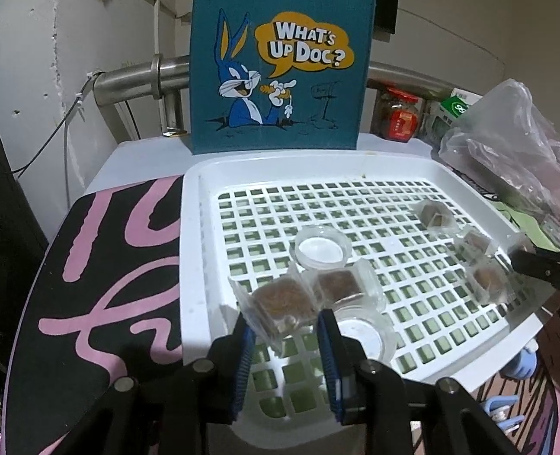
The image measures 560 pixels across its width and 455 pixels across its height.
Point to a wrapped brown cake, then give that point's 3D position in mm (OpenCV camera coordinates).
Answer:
(284, 300), at (2, 33, 116)

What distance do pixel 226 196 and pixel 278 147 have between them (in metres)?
0.179

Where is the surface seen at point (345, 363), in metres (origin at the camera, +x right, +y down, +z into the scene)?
(0.022, 0.045, 0.078)

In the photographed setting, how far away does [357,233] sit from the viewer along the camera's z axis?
0.219 meters

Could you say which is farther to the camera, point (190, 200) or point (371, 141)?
point (371, 141)

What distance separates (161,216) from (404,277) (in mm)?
222

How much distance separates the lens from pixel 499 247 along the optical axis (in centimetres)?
21.8

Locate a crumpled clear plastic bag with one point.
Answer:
(514, 149)

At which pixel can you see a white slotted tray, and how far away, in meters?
(193, 257), 0.154 meters

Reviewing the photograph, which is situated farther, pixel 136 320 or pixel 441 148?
pixel 441 148

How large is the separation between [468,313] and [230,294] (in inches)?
6.81

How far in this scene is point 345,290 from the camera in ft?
0.493

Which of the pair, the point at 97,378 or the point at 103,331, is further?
the point at 103,331

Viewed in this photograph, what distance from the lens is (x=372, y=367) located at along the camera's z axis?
73mm

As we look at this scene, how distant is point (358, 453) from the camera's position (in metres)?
0.072

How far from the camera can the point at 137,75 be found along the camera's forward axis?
0.345 meters

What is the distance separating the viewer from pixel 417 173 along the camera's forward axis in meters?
0.318

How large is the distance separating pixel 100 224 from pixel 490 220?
1.384 ft

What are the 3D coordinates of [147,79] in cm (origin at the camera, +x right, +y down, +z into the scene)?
(-22.0, -24.9, 35.2)

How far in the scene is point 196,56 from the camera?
0.941 feet
